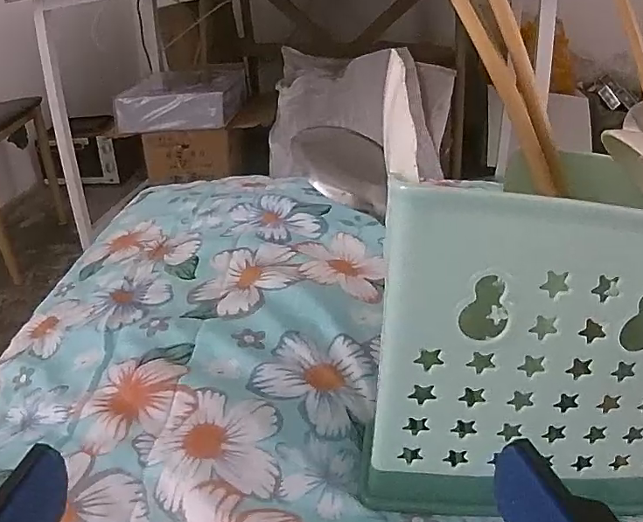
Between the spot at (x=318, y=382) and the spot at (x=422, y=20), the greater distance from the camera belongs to the spot at (x=422, y=20).
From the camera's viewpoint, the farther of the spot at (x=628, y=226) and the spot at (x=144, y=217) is the spot at (x=144, y=217).
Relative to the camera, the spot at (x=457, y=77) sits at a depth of 1533 mm.
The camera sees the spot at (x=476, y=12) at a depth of 179 mm.
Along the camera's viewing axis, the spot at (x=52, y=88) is 1153 mm out.
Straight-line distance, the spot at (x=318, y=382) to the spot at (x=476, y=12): 181 mm.
